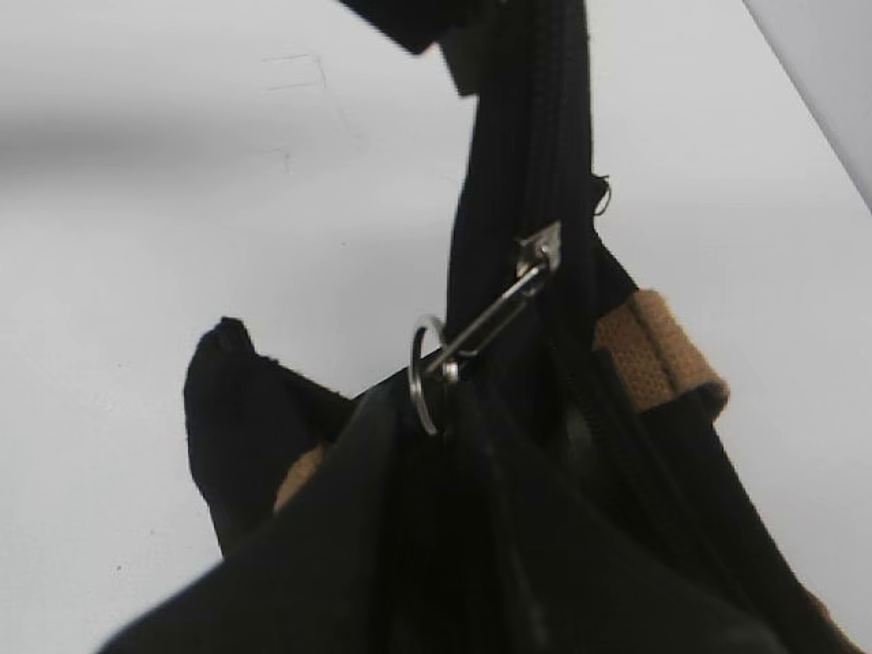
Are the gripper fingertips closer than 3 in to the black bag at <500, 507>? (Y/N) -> Y
